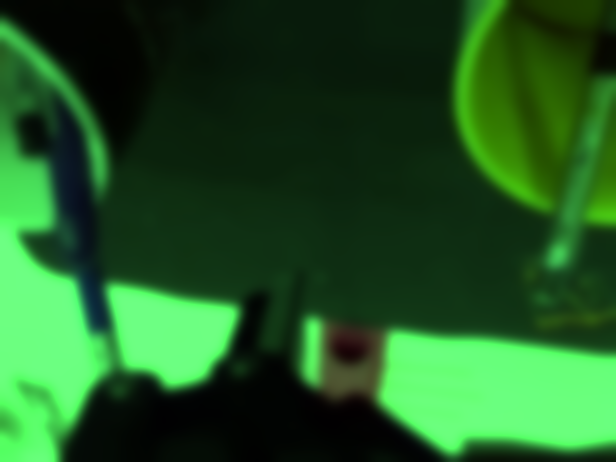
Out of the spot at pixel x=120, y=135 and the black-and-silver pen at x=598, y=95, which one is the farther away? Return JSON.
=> {"result": "spot at pixel x=120, y=135"}
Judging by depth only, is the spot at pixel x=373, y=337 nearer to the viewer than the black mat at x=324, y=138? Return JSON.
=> {"result": false}
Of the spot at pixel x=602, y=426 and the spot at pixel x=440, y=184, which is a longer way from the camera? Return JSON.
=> {"result": "spot at pixel x=602, y=426"}
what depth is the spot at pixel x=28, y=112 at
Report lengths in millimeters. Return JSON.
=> {"result_mm": 168}
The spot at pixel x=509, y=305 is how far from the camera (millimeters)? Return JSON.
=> {"result_mm": 382}
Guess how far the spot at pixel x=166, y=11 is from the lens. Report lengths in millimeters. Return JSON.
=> {"result_mm": 225}
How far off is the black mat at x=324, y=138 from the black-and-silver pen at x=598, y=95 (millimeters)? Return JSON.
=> {"result_mm": 157}
